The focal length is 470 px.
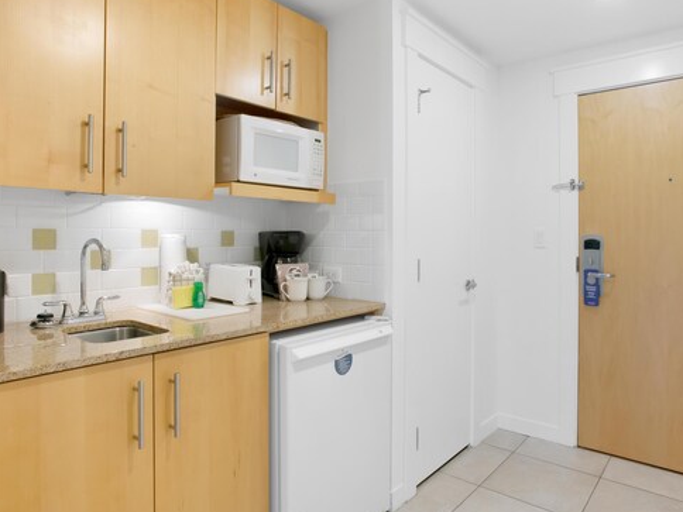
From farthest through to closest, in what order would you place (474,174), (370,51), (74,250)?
1. (474,174)
2. (370,51)
3. (74,250)

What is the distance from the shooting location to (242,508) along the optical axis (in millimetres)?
1589

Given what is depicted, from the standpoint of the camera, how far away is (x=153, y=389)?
1.37m

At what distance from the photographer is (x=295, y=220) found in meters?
2.59

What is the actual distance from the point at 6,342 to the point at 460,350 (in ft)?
6.90

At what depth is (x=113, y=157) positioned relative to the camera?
63.4 inches

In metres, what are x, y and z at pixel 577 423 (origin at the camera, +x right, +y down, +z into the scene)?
(1.40, 1.00, 2.76)

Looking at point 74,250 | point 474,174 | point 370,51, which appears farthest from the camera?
point 474,174

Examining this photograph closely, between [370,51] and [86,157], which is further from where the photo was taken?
[370,51]

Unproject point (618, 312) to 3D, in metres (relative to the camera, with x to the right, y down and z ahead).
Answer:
(1.55, 0.32, 2.61)

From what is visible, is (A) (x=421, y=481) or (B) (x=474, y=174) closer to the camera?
(A) (x=421, y=481)

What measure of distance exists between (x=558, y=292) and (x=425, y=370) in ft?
3.40

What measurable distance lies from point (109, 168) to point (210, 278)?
28.9 inches

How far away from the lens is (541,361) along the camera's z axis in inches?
114

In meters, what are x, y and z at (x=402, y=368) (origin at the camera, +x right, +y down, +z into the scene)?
(0.29, 0.53, 2.21)

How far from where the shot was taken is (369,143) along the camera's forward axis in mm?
2227

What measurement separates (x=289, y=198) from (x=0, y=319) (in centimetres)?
114

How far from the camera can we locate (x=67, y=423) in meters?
1.21

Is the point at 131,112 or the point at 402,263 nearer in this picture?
the point at 131,112

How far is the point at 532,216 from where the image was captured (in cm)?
290

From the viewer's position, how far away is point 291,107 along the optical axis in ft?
7.18

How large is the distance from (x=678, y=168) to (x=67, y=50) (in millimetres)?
2767

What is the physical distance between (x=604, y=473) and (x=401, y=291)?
1.50 meters
